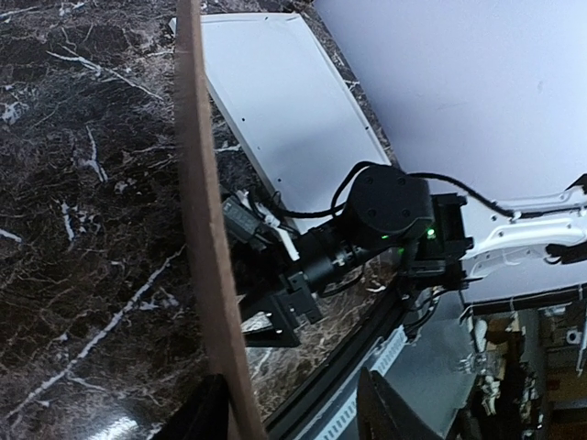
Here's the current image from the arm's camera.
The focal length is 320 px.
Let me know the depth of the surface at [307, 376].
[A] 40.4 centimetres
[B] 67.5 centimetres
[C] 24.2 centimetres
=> A
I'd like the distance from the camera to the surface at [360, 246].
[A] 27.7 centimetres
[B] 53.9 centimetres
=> A
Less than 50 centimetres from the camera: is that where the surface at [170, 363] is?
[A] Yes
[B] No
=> A
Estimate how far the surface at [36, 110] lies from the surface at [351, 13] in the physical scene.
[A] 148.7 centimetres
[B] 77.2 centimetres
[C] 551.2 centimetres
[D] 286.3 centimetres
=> B
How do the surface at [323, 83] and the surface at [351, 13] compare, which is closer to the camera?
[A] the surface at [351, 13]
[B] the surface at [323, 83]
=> B
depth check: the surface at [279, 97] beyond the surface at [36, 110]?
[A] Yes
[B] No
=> A
